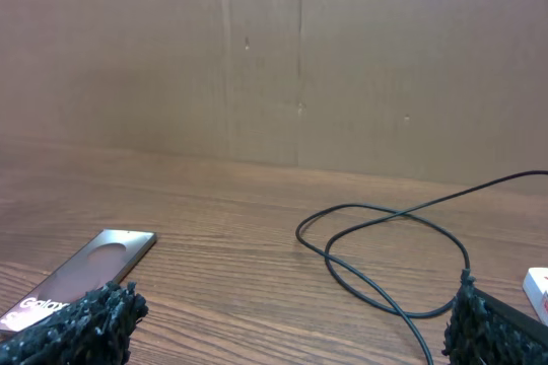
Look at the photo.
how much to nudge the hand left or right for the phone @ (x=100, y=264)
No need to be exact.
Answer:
Left 9 inches
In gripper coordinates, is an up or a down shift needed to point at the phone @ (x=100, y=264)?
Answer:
Down
